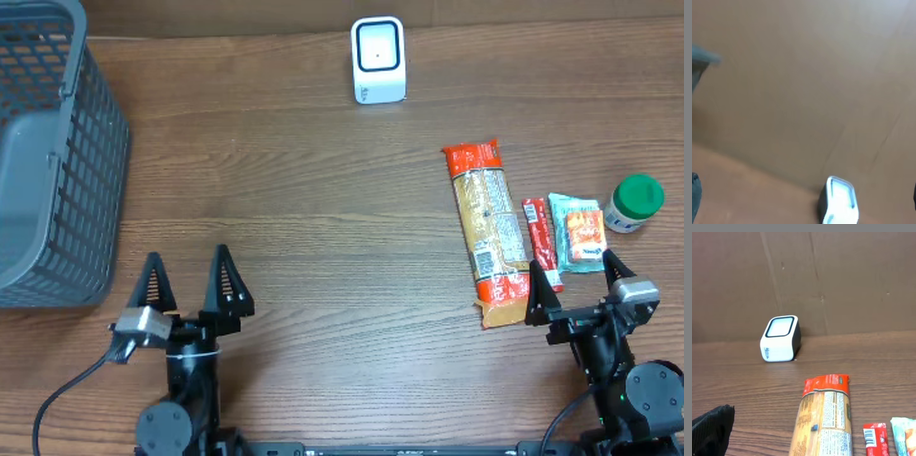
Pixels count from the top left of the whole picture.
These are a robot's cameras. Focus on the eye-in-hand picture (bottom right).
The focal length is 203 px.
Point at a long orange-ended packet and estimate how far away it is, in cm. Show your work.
Position in the image: (824, 414)
Opposite edges: (797, 414), (850, 414)
Size in the image = 850 - 797 = 53 px
Actual size: about 8.5 cm
Depth = focal length * actual size / size in the image = 203 * 8.5 / 53 = 32.6 cm
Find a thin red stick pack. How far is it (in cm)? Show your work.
Position in the image: (875, 439)
Opposite edges: (864, 440), (887, 438)
Size in the image = sqrt((887 - 864)^2 + (440 - 438)^2) = 23 px
Actual size: about 3.1 cm
Depth = focal length * actual size / size in the image = 203 * 3.1 / 23 = 27.4 cm
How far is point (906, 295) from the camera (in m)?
0.552
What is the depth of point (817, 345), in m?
0.590
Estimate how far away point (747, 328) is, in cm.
70.7
